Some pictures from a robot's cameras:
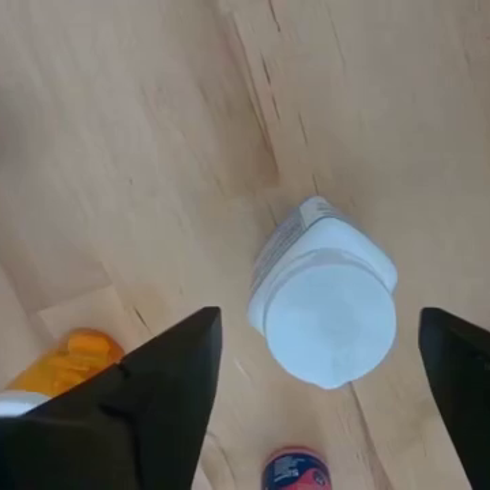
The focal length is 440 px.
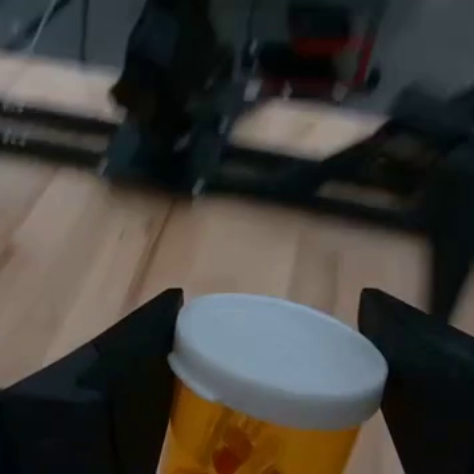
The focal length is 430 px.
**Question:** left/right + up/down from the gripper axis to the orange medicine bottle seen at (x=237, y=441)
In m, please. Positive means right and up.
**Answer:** (-0.010, -0.006)

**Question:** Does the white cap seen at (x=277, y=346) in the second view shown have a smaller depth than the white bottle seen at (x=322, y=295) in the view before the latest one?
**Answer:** Yep.

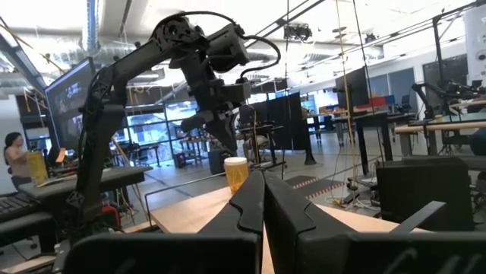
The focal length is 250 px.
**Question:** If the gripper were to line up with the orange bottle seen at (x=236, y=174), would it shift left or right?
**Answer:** left

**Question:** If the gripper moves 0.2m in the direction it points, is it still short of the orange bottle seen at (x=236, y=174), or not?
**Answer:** Yep.

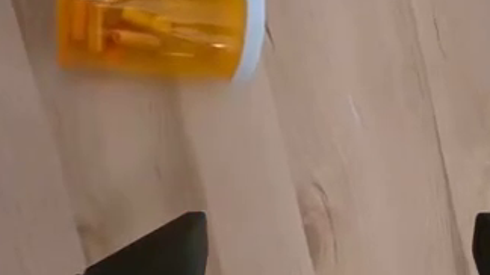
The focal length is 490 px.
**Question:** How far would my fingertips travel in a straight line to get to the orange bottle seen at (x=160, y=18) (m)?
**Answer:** 0.108

